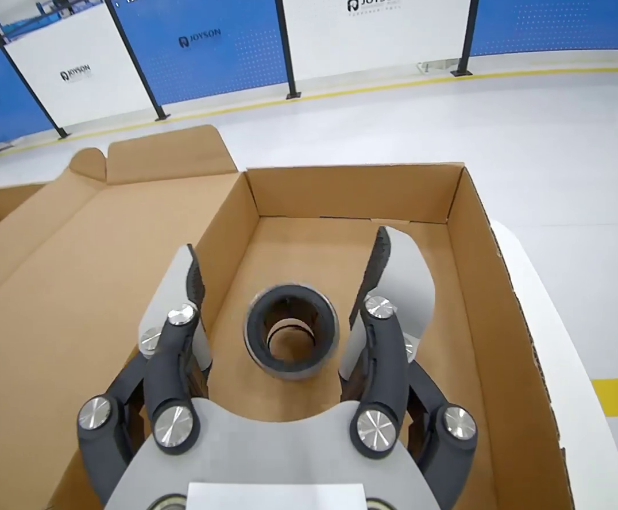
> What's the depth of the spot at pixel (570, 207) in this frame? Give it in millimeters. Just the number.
1021
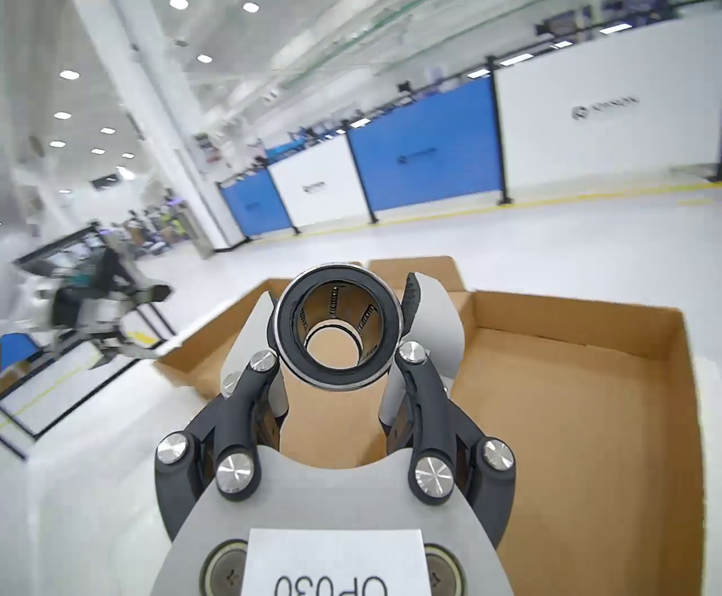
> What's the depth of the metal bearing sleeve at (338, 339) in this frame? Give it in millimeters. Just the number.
402
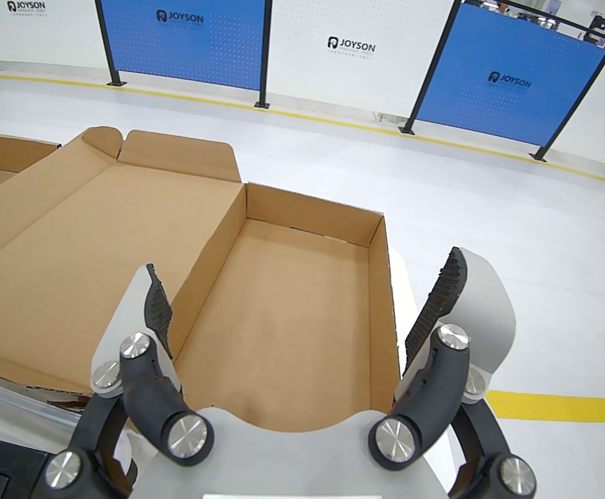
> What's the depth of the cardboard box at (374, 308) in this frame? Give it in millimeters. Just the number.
337
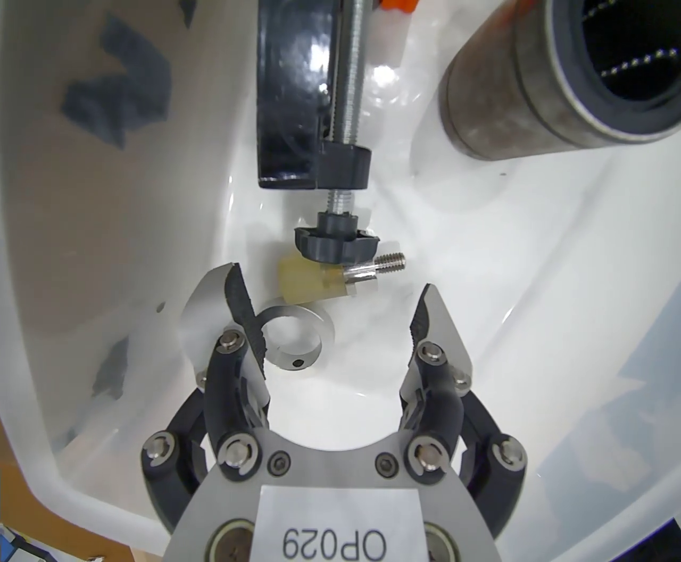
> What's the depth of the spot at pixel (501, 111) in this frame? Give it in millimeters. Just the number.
72
